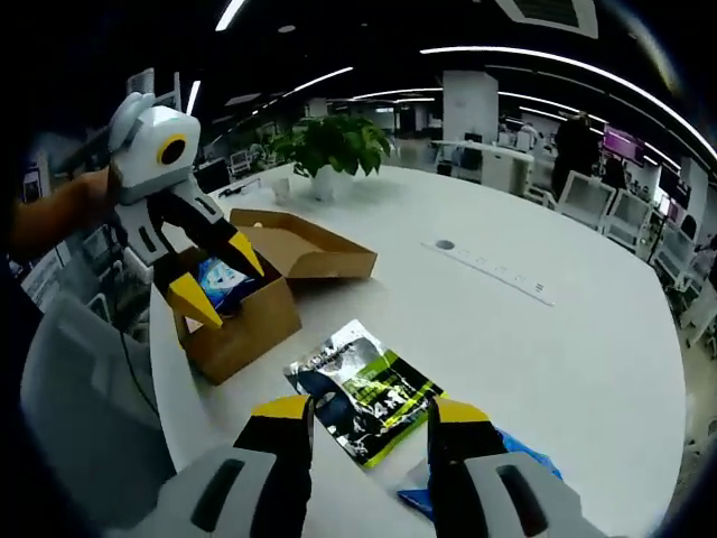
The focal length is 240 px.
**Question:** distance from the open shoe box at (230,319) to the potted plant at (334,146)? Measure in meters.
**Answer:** 0.57

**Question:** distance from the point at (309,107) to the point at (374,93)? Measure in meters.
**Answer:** 1.76

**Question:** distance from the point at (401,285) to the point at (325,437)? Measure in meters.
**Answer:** 0.26

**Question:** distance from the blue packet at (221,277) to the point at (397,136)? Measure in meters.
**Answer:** 6.13

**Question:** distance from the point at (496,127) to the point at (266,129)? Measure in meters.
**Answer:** 5.67

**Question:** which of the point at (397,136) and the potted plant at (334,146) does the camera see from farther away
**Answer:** point at (397,136)

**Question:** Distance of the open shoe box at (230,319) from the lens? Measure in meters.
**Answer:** 0.23

